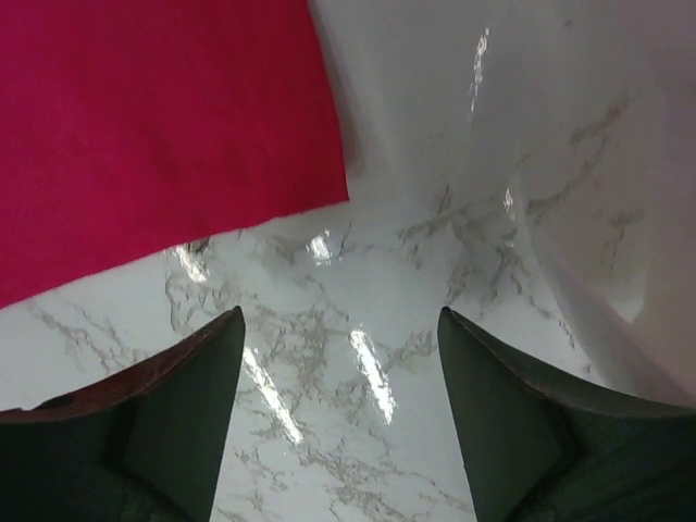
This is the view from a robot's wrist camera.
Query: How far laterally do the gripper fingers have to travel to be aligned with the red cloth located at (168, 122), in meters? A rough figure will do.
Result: 0.06 m left.
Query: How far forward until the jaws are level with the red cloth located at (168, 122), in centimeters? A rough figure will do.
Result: Roughly 4 cm.
